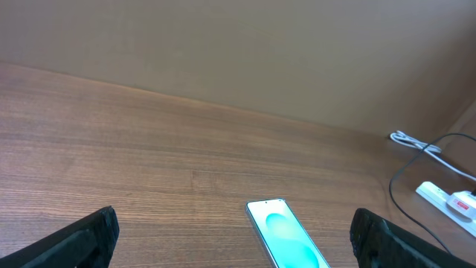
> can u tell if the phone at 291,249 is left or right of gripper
Horizontally, the phone at 291,249 is offset from the gripper to the right.
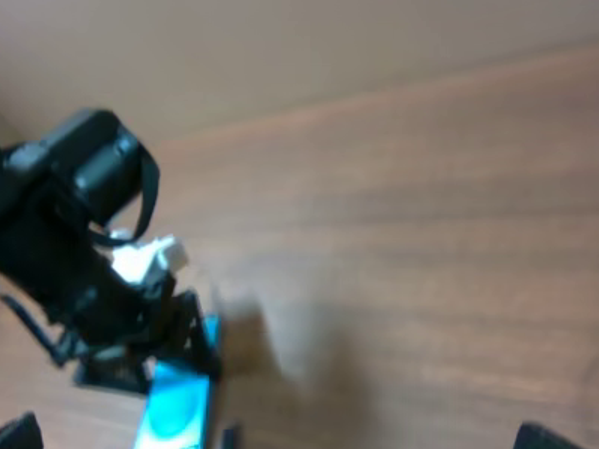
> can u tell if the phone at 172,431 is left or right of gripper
Horizontally, the phone at 172,431 is offset from the gripper to the left.
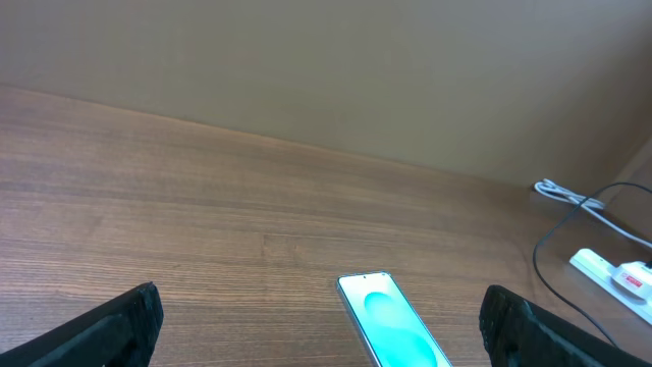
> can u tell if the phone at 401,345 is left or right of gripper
Horizontally, the phone at 401,345 is offset from the gripper to the right.
